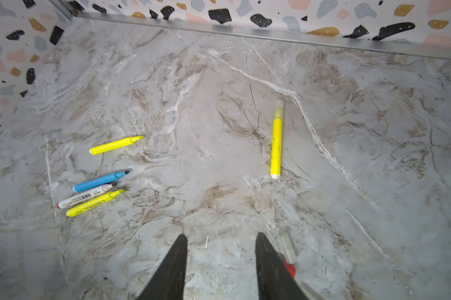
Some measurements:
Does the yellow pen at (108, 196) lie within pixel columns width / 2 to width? No
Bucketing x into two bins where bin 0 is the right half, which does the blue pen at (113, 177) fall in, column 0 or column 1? Column 1
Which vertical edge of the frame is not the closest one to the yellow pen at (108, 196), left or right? Right
